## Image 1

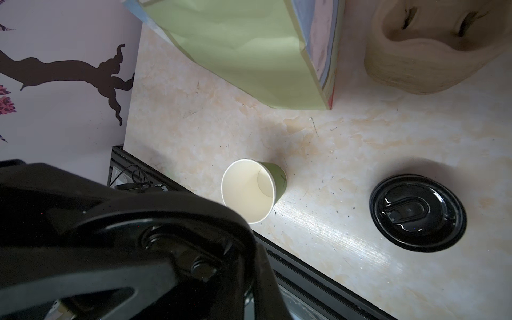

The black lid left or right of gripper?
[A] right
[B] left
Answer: [A] right
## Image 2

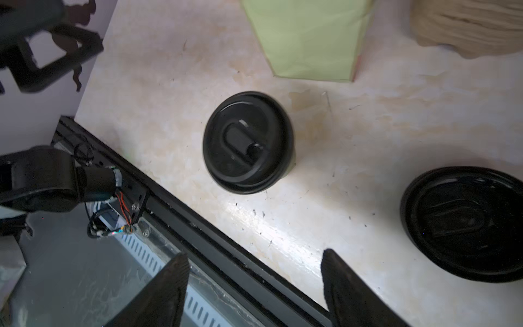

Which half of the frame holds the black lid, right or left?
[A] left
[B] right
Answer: [B] right
